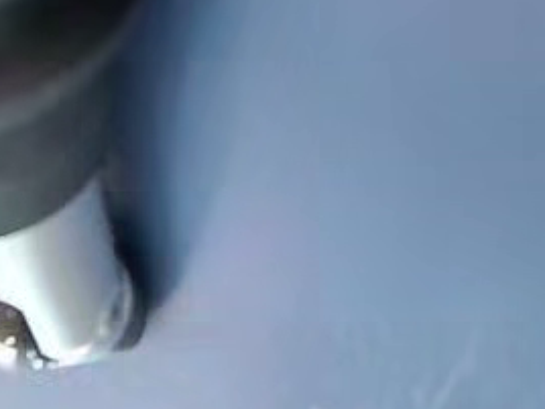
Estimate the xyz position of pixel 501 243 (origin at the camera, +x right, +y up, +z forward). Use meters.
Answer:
(0.027, -0.005, 0.083)

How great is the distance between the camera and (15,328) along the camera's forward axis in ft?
0.30

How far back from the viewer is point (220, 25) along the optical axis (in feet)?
0.25

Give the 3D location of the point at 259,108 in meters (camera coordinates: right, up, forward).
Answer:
(-0.002, 0.012, 0.082)

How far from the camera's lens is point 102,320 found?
0.10m

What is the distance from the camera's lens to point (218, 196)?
91 mm

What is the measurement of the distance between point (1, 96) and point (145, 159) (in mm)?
30

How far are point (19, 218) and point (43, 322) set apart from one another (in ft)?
0.07

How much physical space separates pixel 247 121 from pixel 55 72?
0.03 metres

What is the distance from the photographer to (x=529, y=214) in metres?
0.08

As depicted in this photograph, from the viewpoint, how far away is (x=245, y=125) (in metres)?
0.08

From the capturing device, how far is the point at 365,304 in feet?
0.31

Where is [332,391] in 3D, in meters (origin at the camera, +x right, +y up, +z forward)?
(0.009, -0.029, 0.105)

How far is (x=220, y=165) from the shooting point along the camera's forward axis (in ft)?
0.29

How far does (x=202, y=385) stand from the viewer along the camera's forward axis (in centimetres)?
11.4

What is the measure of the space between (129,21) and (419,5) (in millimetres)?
33

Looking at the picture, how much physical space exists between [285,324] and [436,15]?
1.98 inches

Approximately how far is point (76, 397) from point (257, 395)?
0.04 m
